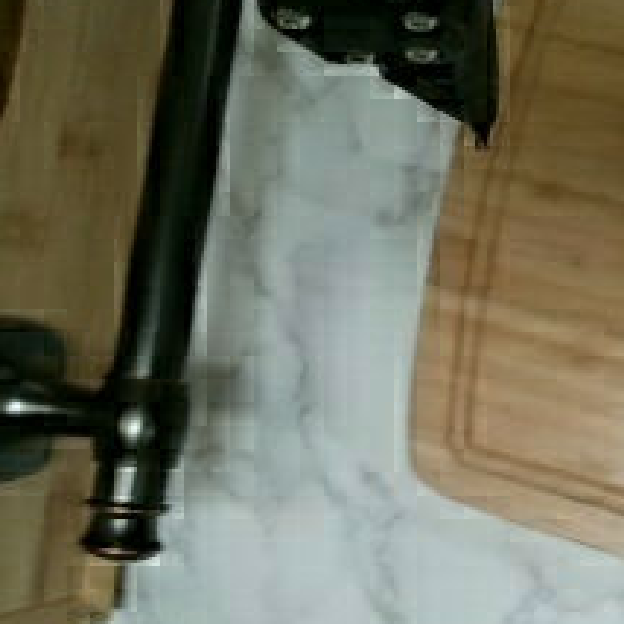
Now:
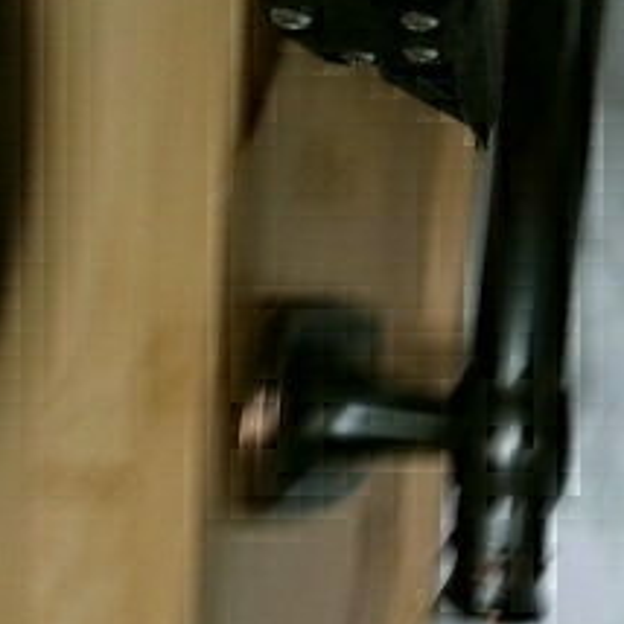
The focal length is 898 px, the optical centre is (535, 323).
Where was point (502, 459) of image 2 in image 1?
[126, 429]
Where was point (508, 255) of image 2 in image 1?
[139, 292]
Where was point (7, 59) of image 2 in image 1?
out of view
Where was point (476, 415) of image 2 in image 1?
[111, 396]
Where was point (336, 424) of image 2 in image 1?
[8, 404]
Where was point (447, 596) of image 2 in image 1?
[87, 527]
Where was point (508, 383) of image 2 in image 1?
[139, 374]
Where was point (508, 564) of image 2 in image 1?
[135, 507]
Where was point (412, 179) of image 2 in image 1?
[106, 239]
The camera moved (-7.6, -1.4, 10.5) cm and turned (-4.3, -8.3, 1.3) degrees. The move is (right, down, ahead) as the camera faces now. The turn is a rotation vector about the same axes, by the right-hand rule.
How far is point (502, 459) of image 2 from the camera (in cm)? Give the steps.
In image 1: (126, 429)
Lens distortion: small
Corrected for the turn = (126, 429) rotated by (4.3, 8.3, -1.3) degrees = (278, 365)
Parallax in x = 278 - 502 = -224 px
Pixels from centre = 278 - 535 = -257 px
Depth = (focal length * move right - pixels from centre * move ahead) / parallax = (898 * (-7.6) - (-257) * 10.5) / (-224) = (-6824.8 - (-2698.5)) / (-224) = -4126.3 / (-224) = 18.4 cm
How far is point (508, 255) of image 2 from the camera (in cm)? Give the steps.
In image 1: (139, 292)
Lens distortion: small
Corrected for the turn = (139, 292) rotated by (4.3, 8.3, -1.3) degrees = (283, 235)
Parallax in x = 283 - 508 = -225 px
Pixels from centre = 283 - 535 = -252 px
Depth = (focal length * move right - pixels from centre * move ahead) / parallax = (898 * (-7.6) - (-252) * 10.5) / (-225) = (-6824.8 - (-2646)) / (-225) = -4178.8 / (-225) = 18.6 cm
